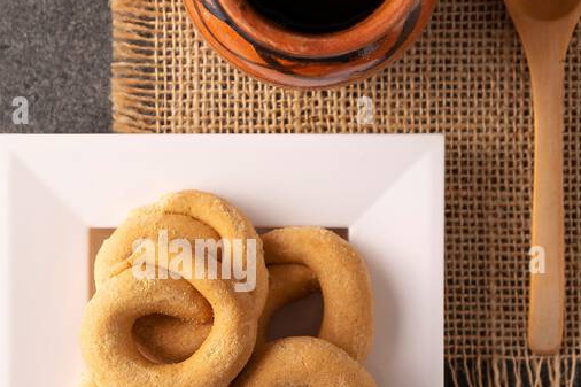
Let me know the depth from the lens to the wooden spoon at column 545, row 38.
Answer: 459 mm or so.
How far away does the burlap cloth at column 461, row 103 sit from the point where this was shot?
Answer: The depth is 469 mm.
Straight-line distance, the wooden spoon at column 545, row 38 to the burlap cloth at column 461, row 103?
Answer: Looks like 41 mm.
